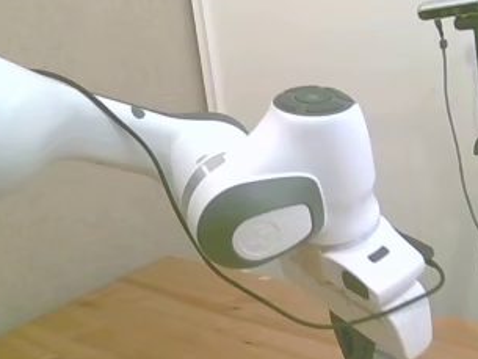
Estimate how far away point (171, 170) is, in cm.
57.8
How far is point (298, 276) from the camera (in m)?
0.689
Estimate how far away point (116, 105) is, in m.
0.544
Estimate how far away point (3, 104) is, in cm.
39.7
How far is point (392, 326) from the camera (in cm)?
56.6
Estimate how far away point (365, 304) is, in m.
0.598
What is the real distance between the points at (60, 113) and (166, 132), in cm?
13.1
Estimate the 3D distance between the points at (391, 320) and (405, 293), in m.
0.027
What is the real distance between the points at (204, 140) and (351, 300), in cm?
21.6
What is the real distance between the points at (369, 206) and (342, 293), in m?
0.113
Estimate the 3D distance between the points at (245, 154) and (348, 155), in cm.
8.6
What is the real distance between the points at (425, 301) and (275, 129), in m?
0.213
